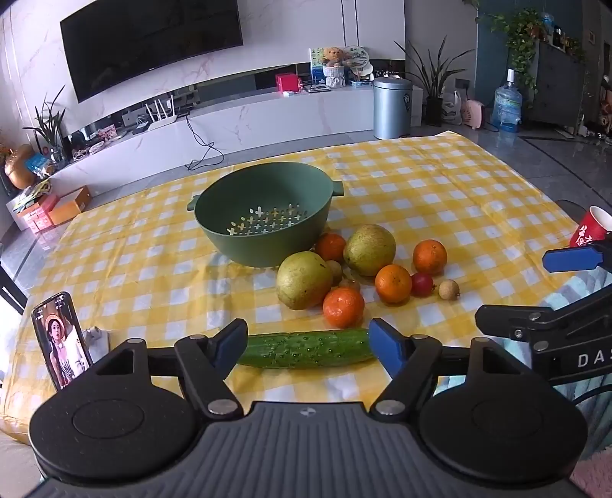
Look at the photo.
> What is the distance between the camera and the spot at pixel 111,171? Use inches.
61 in from the camera.
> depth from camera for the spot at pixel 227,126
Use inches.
It's 63 in away.
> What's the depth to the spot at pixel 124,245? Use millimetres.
It's roughly 467 mm from the lens.
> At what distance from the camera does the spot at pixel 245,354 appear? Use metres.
It's about 0.27 m away.
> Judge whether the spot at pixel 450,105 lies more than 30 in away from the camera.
Yes
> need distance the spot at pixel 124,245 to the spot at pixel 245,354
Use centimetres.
Approximately 37 cm.
